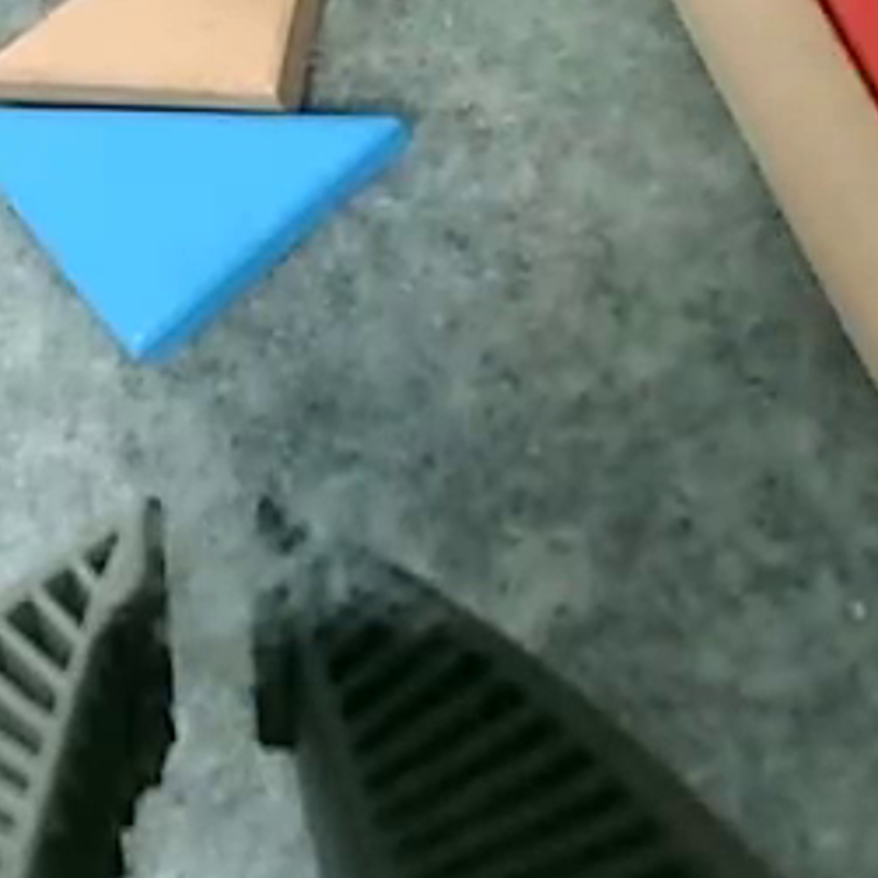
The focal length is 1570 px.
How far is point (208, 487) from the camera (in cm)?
15.9
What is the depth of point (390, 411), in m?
0.156
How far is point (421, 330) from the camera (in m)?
0.157
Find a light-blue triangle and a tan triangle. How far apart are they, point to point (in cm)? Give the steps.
Light-blue triangle: pixel (162, 197), depth ≈ 15.7 cm
Tan triangle: pixel (183, 33), depth ≈ 16.1 cm
Gap in the image plane ≈ 1.7 cm
Depth gap = 16.1 - 15.7 = 0.4 cm
Distance = sqrt(gap in the image plane^2 + depth gap^2) = sqrt(1.7^2 + 0.4^2) = 1.7 cm
